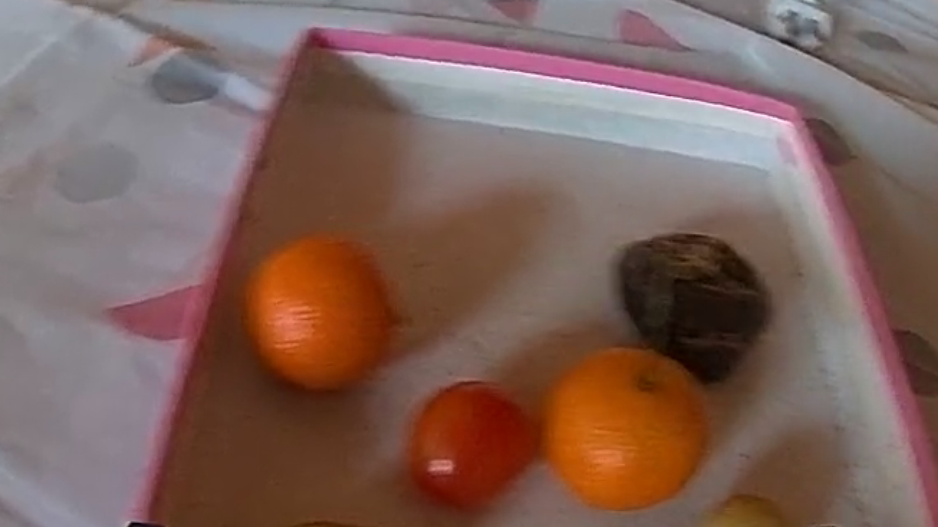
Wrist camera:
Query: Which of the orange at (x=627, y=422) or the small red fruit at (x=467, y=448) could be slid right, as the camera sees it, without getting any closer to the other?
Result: the orange
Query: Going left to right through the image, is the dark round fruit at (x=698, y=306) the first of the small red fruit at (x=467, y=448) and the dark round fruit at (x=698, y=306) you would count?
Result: no
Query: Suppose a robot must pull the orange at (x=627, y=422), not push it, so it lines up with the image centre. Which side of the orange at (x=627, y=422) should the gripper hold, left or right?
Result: left
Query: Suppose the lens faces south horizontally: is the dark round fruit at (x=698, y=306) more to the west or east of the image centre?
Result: west
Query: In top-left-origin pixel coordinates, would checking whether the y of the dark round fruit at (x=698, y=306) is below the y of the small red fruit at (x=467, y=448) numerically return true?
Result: yes
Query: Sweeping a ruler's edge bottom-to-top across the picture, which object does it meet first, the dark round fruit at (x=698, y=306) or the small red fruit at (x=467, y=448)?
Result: the small red fruit
